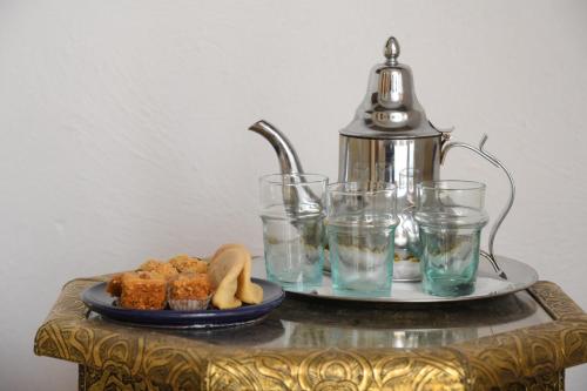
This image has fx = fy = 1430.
Depth reading at the teapot lid seen at (390, 103)?

The estimated depth of the teapot lid seen at (390, 103) from the camera is 1.31 metres.

I want to know how far the polished metal tray seen at (418, 296) is from the camera.

Seen from the camera, the polished metal tray seen at (418, 296) lies at a depth of 1.22 metres.

Depth to the blue ceramic plate seen at (184, 318), please.

The blue ceramic plate seen at (184, 318) lies at roughly 1.15 metres from the camera.

Pixel (365, 292): less than 0.8 metres from camera? Yes or no?

no

How far from the camera would you say the silver teapot seen at (392, 152) is?

The z-distance from the camera to the silver teapot seen at (392, 152) is 1.28 metres.

